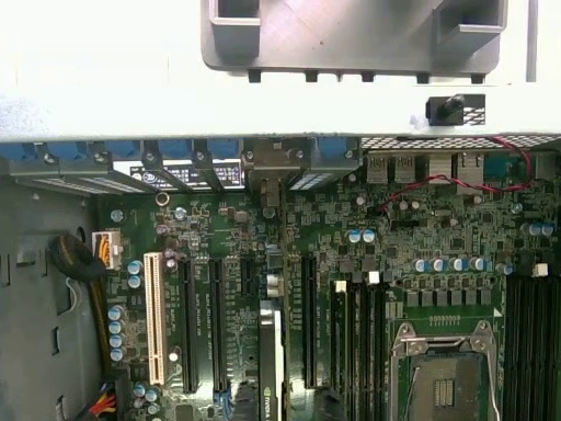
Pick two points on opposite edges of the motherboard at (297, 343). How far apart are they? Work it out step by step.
Actual size: about 30.0 cm
Edges: (128, 373), (557, 299)
Size in pixels = sqrt((557 - 128)^2 + (373 - 299)^2) = 435 px
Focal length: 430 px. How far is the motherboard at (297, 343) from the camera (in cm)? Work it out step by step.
Depth = focal length * actual size / size in pixels = 430 * 30.0 / 435 = 29.7 cm
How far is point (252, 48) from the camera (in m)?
0.283
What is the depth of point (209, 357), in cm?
29.5
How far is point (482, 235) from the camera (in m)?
0.296
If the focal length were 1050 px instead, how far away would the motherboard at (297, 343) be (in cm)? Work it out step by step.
Depth = focal length * actual size / size in pixels = 1050 * 30.0 / 435 = 72.4 cm
